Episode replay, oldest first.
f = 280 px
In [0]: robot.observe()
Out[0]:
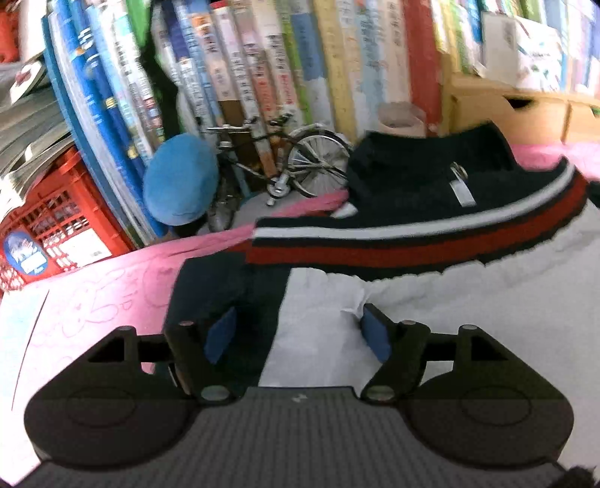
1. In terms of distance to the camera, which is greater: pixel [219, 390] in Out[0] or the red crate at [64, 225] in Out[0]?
red crate at [64, 225] in Out[0]
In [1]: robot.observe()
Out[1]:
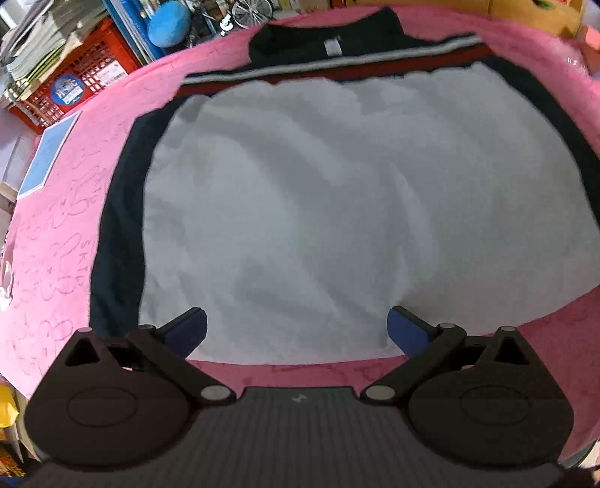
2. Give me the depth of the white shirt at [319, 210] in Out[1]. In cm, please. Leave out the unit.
17.6
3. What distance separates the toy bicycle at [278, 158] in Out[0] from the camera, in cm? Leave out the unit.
26.3
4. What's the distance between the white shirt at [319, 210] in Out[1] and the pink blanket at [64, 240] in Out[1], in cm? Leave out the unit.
32.5
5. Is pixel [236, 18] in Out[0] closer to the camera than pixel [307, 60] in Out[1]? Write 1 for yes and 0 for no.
1
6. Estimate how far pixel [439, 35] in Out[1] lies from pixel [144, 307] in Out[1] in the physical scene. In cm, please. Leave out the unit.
45.3
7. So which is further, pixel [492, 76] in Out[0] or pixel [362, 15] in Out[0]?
pixel [492, 76] in Out[0]
